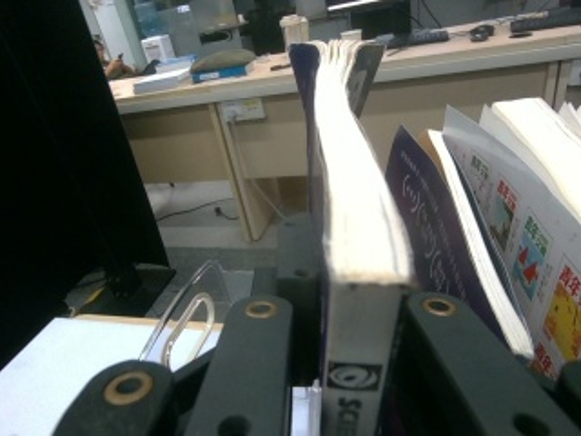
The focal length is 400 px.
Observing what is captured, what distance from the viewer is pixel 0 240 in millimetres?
1271

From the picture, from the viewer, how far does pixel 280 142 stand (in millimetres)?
1583

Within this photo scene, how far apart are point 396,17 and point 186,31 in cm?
323.2

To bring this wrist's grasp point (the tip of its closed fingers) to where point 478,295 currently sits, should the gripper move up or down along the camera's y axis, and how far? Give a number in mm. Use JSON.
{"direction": "down", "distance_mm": 20}

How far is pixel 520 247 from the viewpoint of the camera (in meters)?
0.162

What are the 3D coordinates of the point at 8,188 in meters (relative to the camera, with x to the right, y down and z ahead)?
(-0.926, -0.098, 1.285)

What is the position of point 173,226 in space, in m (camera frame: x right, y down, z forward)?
(-0.636, 0.045, 2.144)

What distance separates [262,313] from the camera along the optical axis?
7.1 centimetres

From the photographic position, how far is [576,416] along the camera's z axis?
53 millimetres

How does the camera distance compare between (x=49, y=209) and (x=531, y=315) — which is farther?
(x=49, y=209)

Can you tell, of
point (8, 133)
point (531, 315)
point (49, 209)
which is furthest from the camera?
point (49, 209)

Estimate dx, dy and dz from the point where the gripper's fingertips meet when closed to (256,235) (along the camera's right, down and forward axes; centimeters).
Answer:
(-17.0, 7.6, 178.5)

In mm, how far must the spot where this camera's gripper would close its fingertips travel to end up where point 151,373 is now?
64

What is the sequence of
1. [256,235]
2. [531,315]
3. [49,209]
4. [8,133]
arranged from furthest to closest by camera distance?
[256,235], [49,209], [8,133], [531,315]

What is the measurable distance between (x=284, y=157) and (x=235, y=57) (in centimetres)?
45.6

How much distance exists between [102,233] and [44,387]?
112.6 centimetres

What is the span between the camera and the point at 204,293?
0.344 meters

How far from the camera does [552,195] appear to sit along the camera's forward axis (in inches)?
5.39

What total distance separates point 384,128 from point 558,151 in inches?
52.75

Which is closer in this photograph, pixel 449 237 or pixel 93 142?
pixel 449 237

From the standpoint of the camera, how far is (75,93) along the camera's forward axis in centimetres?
125.0

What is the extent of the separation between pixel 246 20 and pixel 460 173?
4229 millimetres

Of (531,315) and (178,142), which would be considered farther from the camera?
(178,142)

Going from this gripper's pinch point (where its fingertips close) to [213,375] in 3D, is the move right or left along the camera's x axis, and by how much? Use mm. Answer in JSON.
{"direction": "left", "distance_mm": 20}

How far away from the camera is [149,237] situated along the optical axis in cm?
152.4

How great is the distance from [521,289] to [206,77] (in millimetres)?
1625

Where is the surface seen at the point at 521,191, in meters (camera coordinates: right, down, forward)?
(0.094, -0.011, 0.160)
